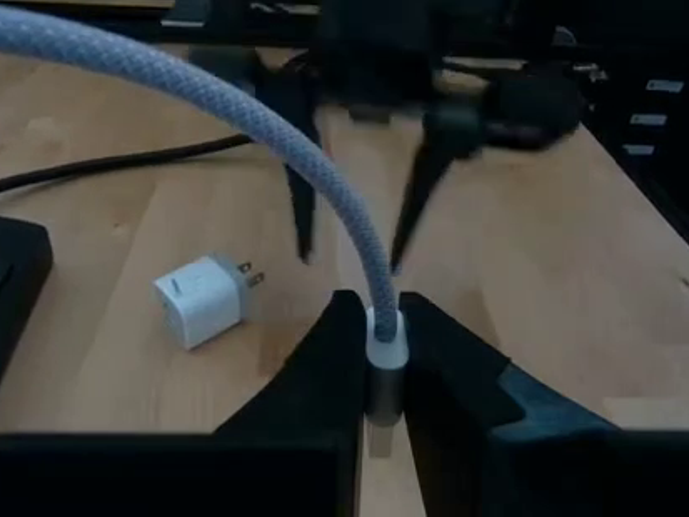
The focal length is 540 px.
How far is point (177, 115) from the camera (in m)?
0.48
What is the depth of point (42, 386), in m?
0.25
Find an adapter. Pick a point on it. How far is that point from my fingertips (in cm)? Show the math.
Where the fingertips would meet: at (375, 316), depth ≈ 11.0 cm
Adapter: at (201, 299), depth ≈ 26.4 cm
Forward = object depth − fingertip depth = 26.4 − 11.0 = 15.4 cm
Right of the fingertips ≈ -7.1 cm
Down from the fingertips ≈ 1.9 cm
Distance = √(forward² + right² + down²) = √(15.4² + (-7.1)² + 1.9²) = 17.1 cm
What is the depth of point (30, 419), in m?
0.24
